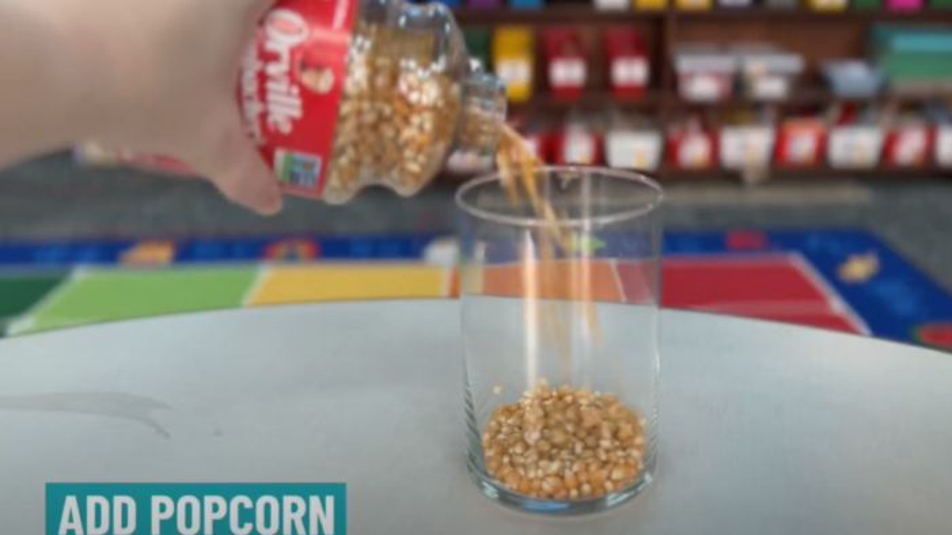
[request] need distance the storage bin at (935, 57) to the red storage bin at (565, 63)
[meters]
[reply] 1.09
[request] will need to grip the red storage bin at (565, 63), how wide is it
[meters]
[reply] 0.12
